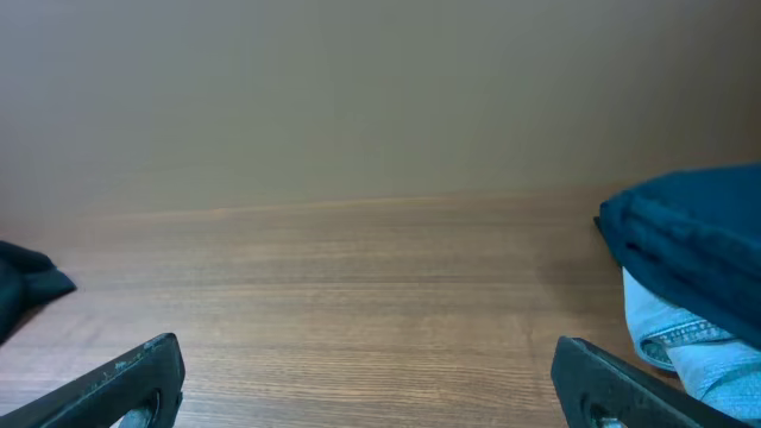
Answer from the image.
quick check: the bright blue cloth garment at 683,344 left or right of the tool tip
right
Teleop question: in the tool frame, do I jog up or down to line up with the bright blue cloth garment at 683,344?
down
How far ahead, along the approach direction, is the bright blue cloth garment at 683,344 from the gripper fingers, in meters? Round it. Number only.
0.13
